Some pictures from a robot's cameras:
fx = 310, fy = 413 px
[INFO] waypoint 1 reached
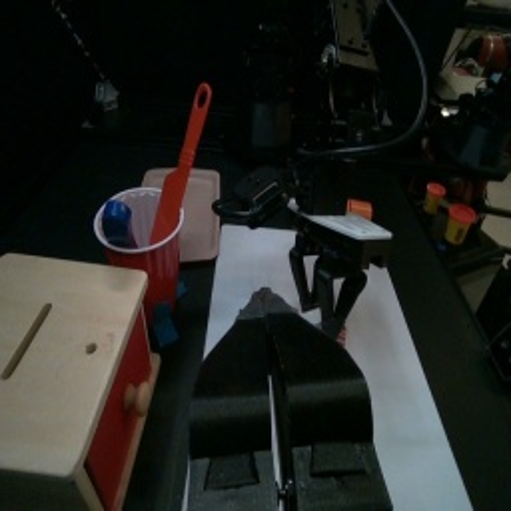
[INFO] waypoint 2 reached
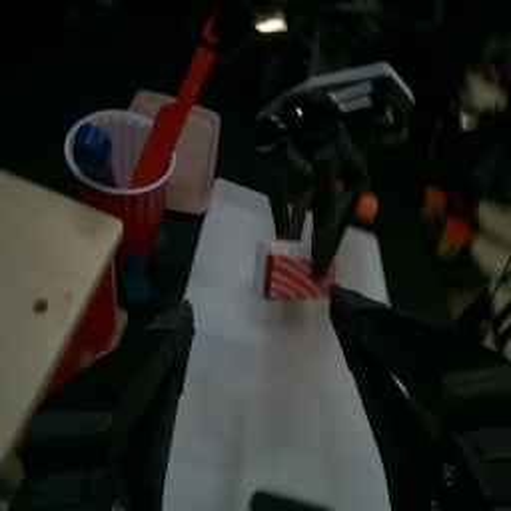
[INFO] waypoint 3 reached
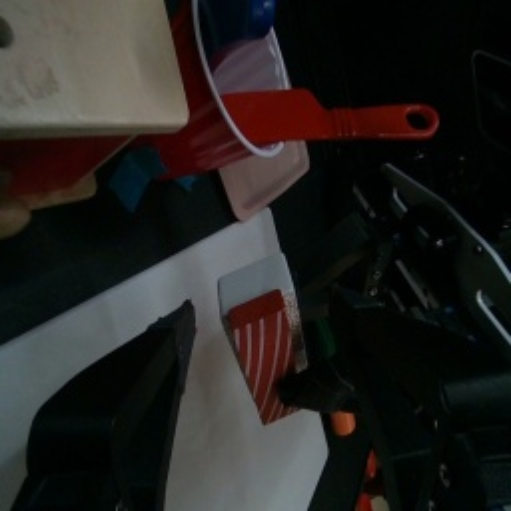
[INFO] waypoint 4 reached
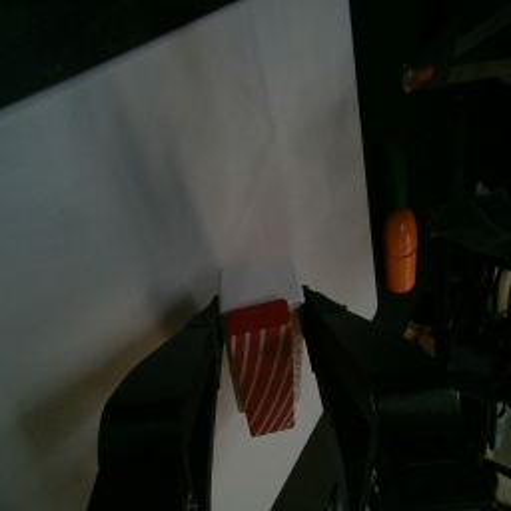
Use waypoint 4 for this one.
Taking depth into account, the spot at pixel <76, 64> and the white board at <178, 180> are 54 mm apart.
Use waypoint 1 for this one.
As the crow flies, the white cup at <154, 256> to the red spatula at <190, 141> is 104 mm.
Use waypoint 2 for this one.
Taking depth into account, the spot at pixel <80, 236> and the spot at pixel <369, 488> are 296 mm apart.
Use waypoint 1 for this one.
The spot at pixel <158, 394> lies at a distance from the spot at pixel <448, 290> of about 419 mm.
